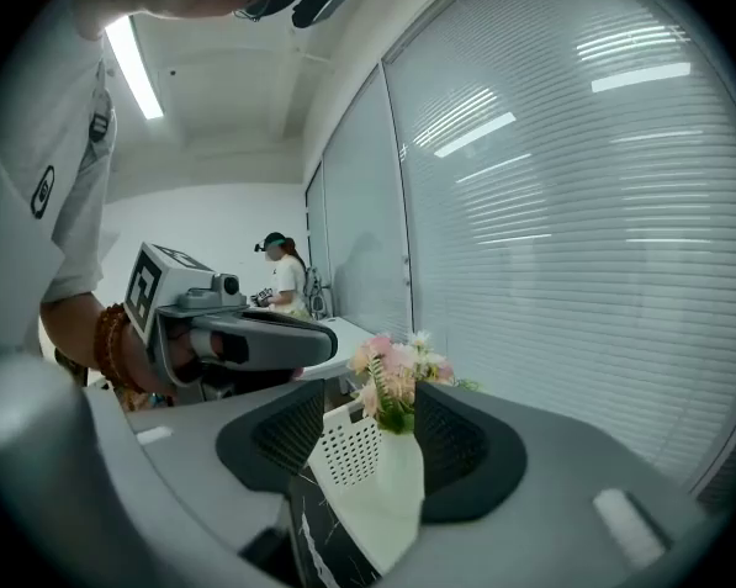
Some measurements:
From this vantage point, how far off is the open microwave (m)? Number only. No open microwave in this image
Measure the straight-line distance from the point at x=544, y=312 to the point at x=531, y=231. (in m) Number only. 0.207
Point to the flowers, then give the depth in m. x=393, y=372, 0.213 m
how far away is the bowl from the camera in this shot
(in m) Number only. Bowl not found
